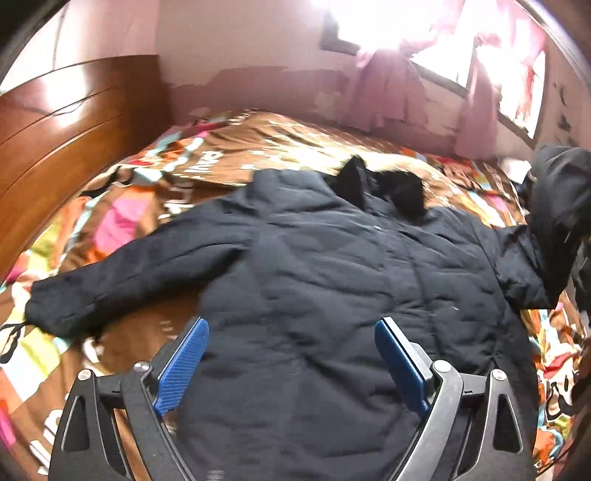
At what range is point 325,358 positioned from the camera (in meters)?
0.214

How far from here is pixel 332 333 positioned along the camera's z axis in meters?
0.224

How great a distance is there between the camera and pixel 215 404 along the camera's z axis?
181 mm

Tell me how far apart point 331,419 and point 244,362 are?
0.360 feet

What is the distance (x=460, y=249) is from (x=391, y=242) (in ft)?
0.557

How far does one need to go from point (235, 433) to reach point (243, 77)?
132.5 cm

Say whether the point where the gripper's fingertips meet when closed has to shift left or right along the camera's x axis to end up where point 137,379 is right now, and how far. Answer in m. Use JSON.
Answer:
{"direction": "left", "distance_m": 0.053}

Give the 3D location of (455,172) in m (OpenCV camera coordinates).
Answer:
(0.866, -0.449, 0.910)

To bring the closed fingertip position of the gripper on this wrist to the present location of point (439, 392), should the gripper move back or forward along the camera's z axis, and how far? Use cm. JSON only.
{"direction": "back", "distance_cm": 7.7}

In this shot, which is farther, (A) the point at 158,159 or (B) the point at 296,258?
(A) the point at 158,159

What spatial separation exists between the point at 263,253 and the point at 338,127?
1.057 meters

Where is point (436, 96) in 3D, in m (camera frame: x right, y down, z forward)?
(0.805, -0.892, 0.832)

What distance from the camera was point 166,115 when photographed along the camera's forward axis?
0.976 meters

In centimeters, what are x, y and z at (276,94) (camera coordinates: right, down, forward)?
(-7.9, -84.2, 96.0)

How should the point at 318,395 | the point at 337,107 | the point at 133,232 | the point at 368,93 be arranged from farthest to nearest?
the point at 337,107, the point at 368,93, the point at 133,232, the point at 318,395

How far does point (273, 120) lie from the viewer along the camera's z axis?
819 millimetres

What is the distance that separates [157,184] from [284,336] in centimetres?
49.2

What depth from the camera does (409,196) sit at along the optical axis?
1.455 ft

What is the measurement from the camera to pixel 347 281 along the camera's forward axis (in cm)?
27.0

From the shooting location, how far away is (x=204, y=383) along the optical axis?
7.59 inches

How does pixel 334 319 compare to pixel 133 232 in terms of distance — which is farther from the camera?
pixel 133 232

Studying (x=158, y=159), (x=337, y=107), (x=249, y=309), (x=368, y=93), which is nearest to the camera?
(x=249, y=309)

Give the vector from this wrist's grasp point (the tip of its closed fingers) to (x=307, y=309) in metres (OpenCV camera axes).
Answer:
(0.017, 0.021, 0.108)

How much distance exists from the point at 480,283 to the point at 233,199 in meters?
0.461

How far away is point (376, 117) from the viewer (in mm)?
921

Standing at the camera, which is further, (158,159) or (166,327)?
(158,159)

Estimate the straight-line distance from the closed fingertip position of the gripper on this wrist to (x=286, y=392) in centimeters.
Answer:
12.6
